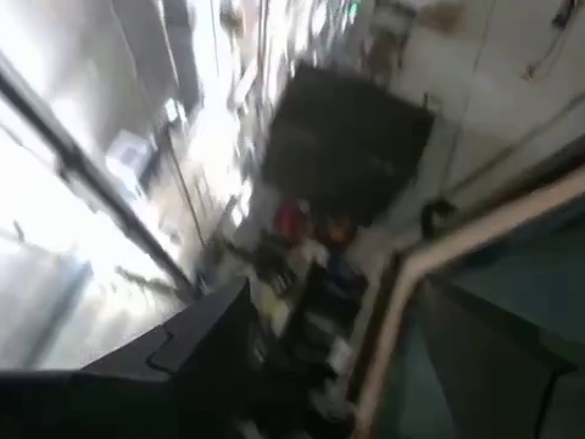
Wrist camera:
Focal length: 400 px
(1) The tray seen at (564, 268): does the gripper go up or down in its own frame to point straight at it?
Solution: down
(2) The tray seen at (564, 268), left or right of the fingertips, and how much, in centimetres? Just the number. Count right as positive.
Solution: +22.5
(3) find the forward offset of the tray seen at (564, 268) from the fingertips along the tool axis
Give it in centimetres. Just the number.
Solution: 21.4
